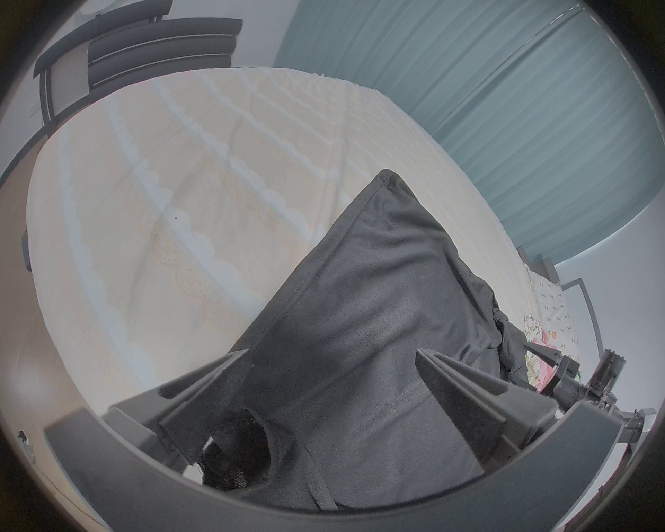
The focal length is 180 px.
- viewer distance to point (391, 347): 0.140 m
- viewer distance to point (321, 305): 0.128 m
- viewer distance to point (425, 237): 0.232 m
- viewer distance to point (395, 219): 0.214 m
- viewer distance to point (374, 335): 0.137 m
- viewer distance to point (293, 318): 0.115 m
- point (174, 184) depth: 0.110 m
